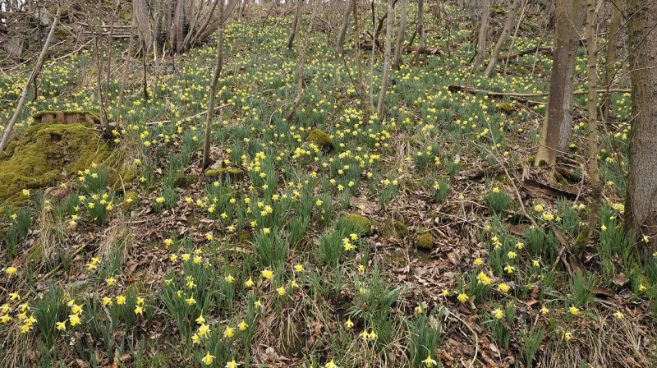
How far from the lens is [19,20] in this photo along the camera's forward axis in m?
9.48

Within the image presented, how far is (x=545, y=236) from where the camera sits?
274 centimetres

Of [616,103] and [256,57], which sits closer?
[616,103]

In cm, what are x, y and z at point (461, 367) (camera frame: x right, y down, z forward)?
(83, 115, 201)

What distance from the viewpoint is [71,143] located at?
4086mm

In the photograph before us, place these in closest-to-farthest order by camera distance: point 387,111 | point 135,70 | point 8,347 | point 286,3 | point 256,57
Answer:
1. point 8,347
2. point 387,111
3. point 135,70
4. point 256,57
5. point 286,3

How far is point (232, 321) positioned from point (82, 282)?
1256mm

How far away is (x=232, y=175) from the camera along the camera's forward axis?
396cm

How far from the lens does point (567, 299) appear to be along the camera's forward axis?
232 centimetres

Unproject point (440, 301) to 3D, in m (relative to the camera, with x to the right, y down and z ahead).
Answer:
(0.85, 0.89, 2.43)

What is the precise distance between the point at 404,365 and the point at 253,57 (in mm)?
10480

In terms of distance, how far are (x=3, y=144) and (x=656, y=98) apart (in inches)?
204

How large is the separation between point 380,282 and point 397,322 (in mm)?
300

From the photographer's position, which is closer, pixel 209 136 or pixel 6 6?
pixel 209 136

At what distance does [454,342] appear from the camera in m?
2.17

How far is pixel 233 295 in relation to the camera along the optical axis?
2.37 meters

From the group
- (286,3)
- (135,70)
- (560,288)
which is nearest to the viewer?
(560,288)

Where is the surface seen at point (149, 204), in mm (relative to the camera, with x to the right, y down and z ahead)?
(-1965, 229, 3520)

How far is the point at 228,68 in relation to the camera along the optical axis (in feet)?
29.5

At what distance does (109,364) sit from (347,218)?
2038 millimetres

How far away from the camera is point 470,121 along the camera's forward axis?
5.66m

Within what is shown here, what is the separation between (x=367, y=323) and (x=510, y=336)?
95 cm

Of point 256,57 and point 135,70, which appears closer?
point 135,70
